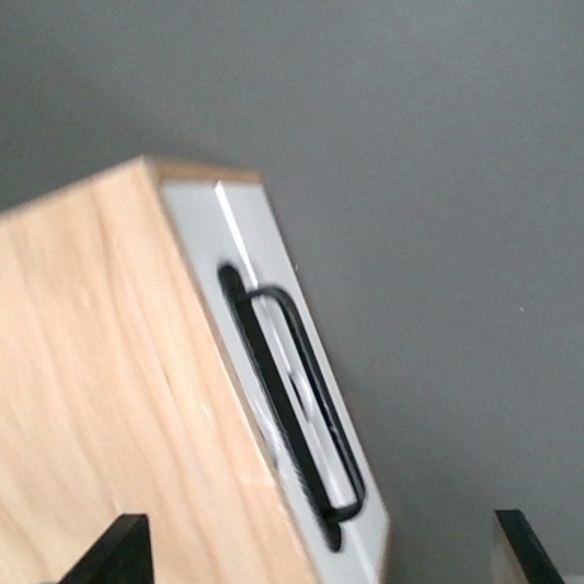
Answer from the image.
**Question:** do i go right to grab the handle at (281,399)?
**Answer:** no

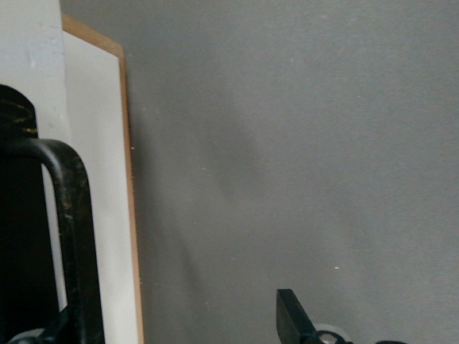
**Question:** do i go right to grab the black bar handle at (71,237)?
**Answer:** no

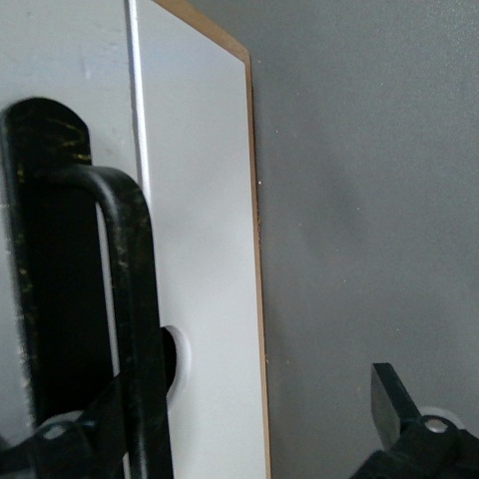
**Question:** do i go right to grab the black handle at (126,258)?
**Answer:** no

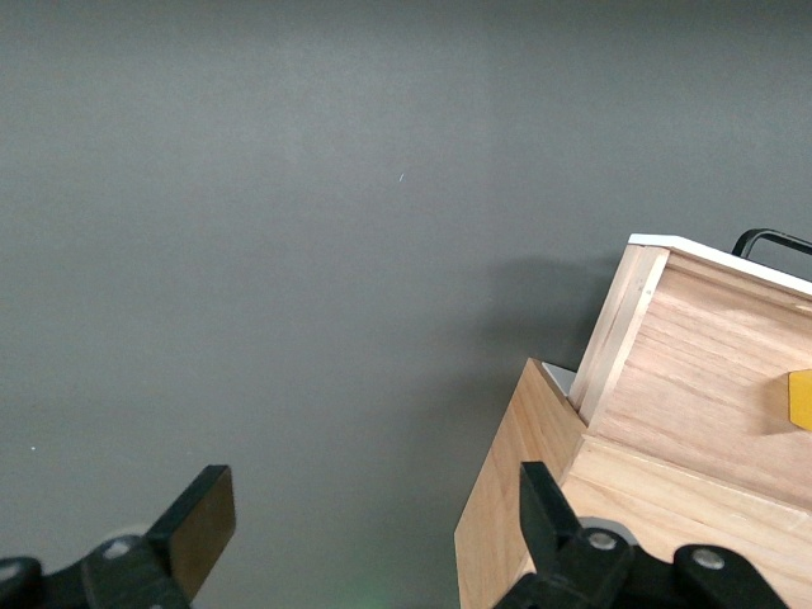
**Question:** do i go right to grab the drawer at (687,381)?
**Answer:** yes

